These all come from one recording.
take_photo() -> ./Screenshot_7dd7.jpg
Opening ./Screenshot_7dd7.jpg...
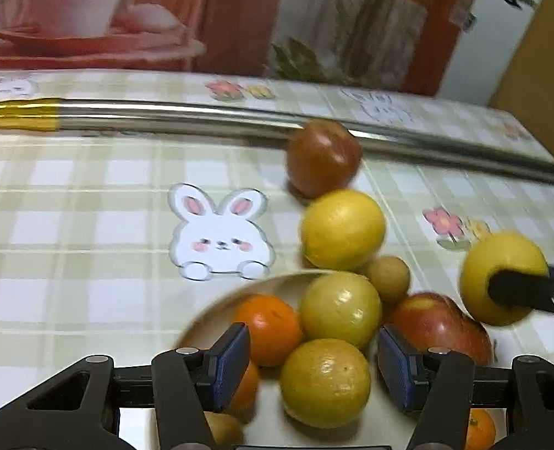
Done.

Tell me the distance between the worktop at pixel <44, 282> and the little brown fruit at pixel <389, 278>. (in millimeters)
210
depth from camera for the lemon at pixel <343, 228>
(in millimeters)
252
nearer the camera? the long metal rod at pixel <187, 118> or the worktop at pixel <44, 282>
worktop
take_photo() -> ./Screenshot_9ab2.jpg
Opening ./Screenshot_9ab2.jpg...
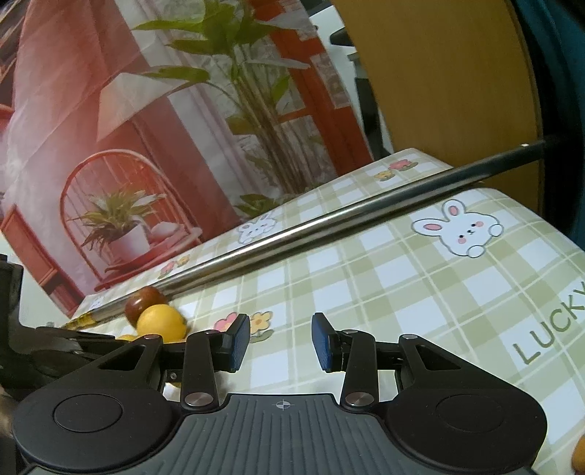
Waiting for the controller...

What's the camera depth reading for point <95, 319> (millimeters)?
452
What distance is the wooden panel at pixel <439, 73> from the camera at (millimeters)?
297
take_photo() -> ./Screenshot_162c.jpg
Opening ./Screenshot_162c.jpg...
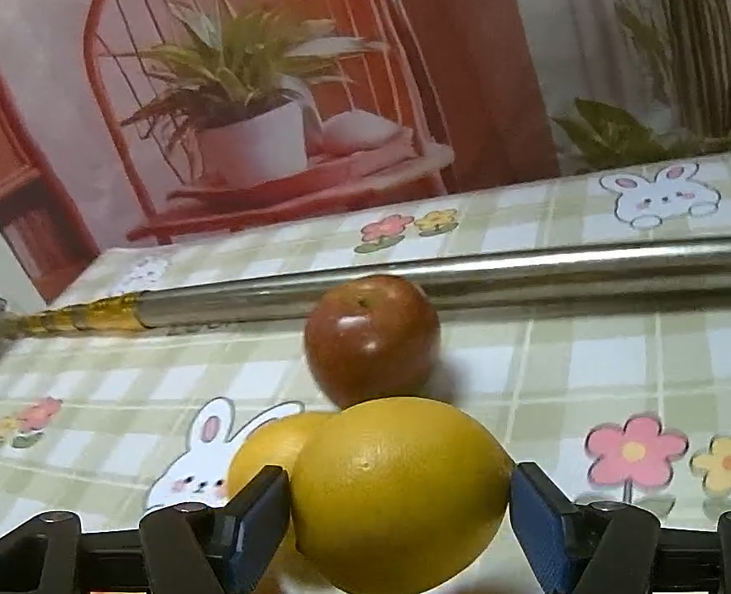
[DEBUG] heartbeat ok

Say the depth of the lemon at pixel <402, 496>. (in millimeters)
121
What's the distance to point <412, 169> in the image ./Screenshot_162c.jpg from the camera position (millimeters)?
683
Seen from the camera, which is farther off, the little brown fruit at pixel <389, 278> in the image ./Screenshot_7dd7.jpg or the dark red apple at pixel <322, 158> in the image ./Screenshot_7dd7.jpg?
dark red apple
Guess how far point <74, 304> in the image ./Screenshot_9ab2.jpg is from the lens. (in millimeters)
812
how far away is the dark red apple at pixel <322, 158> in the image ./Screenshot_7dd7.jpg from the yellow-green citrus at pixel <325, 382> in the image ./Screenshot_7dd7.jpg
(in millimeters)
178
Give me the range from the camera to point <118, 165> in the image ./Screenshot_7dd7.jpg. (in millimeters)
315
